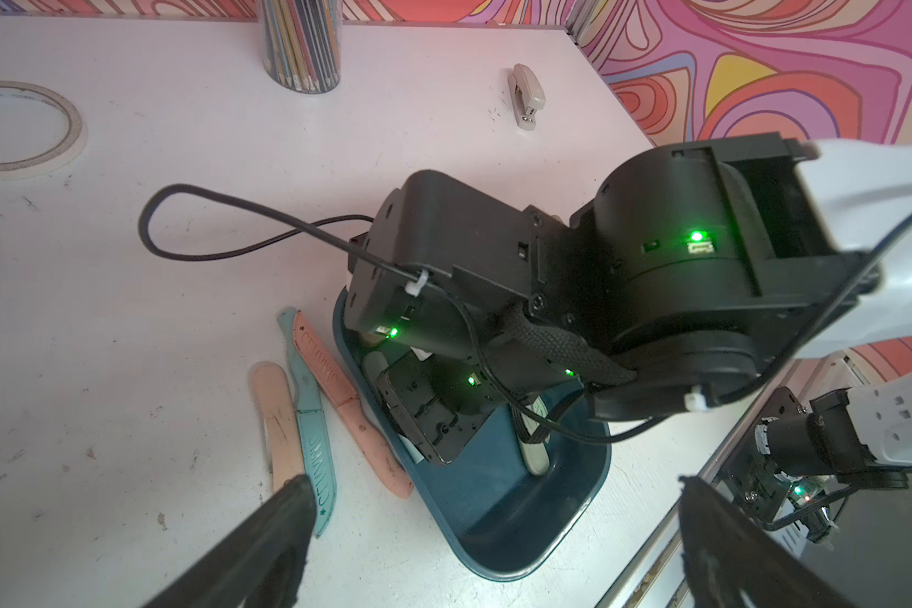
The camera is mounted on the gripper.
Input: Check whether the tape roll at <71, 148> lies right of the TCP.
a. No b. Yes
Output: a
Input: Suppose you drive the end effector forward by 60 cm. Would you still come up short of the tape roll at <71, 148>?
a. No b. Yes
Output: a
